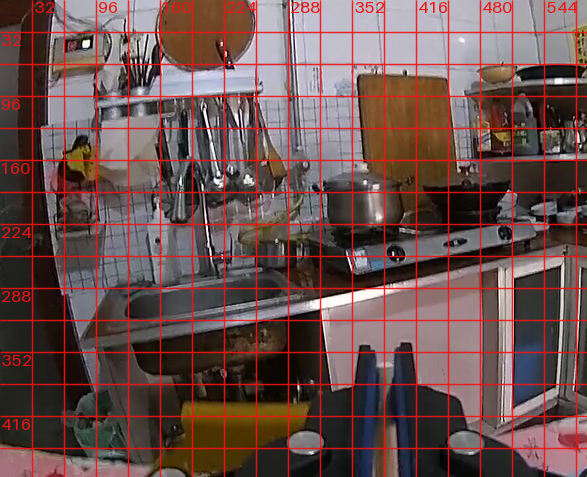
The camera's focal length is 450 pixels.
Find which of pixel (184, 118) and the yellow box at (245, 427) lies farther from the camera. pixel (184, 118)
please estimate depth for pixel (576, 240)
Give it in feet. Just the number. 4.5
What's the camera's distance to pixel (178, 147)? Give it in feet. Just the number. 4.9
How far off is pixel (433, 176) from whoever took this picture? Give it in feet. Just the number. 5.9
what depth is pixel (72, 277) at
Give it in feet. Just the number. 4.9
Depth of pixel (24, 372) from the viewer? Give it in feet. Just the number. 4.8
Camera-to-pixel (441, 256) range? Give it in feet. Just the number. 4.3
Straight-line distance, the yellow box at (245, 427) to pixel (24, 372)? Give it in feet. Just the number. 5.3
